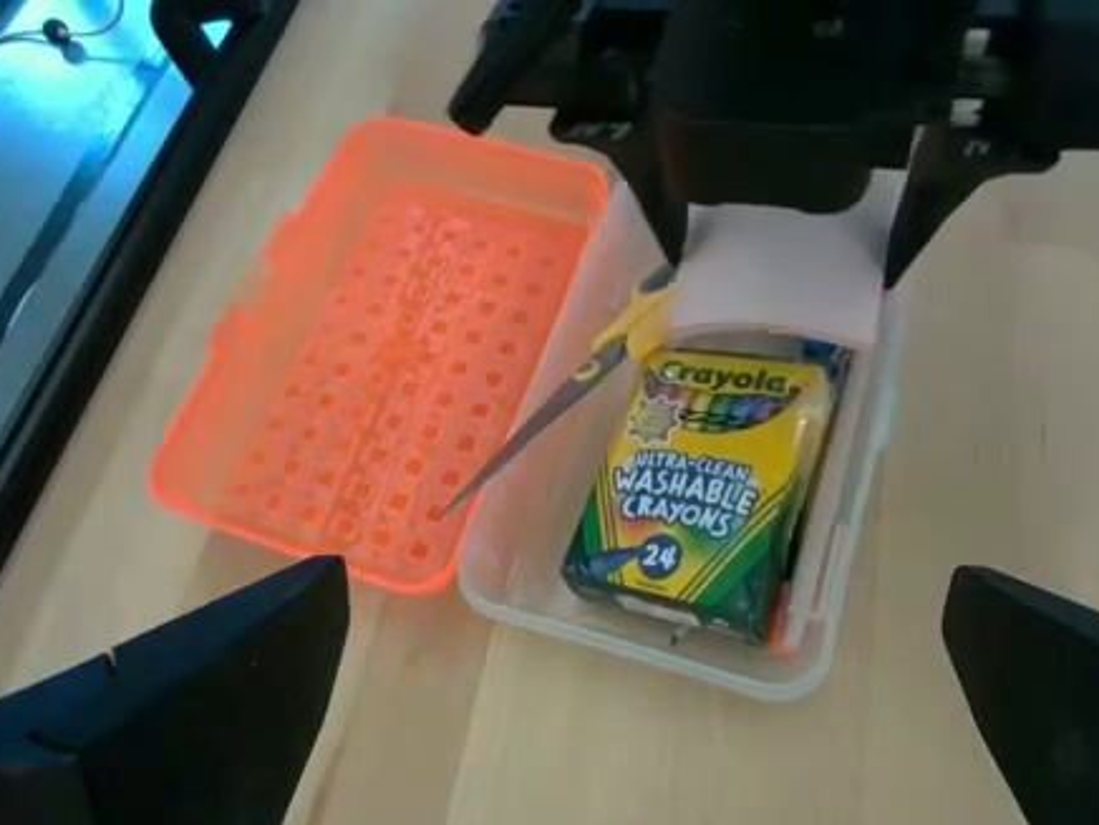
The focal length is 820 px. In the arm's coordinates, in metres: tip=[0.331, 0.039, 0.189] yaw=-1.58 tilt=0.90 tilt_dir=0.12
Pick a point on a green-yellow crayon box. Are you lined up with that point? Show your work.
Green-yellow crayon box: pixel (699, 480)
Spot straight below the gripper: (702, 813)
Error right in the picture ≈ 0.009 m
Error up in the picture ≈ 0.103 m
Picture right, in the arm's axes = (cos(yaw), sin(yaw)) = (cos(-1.58), sin(-1.58)) = (-0.009, -1.000)
Picture up, in the arm's axes = (-sin(yaw), cos(yaw)) = (1.000, -0.009)
Move = error right · picture right + error up · picture up = 0.009 · (-0.009, -1.000) + 0.103 · (1.000, -0.009) = (0.103, -0.010) m
Target = tip + move = (0.331, 0.039) + (0.103, -0.010) = (0.434, 0.029) m
Distance to move = √(0.103² + (-0.010)²) = 0.103 m
Lined up (within 0.02 m)? 0.103 ≥ 0.02, so no
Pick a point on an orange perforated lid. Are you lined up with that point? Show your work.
Orange perforated lid: pixel (394, 341)
Spot straight below the gripper: (702, 813)
Error right in the picture ≈ -0.125 m
Error up in the picture ≈ 0.205 m
Picture right, in the arm's axes = (cos(yaw), sin(yaw)) = (cos(-1.58), sin(-1.58)) = (-0.009, -1.000)
Picture up, in the arm's axes = (-sin(yaw), cos(yaw)) = (1.000, -0.009)
Move = error right · picture right + error up · picture up = -0.125 · (-0.009, -1.000) + 0.205 · (1.000, -0.009) = (0.206, 0.123) m
Target = tip + move = (0.331, 0.039) + (0.206, 0.123) = (0.537, 0.162) m
Distance to move = √(0.206² + 0.123²) = 0.240 m
Lined up (within 0.02 m)? 0.240 ≥ 0.02, so no
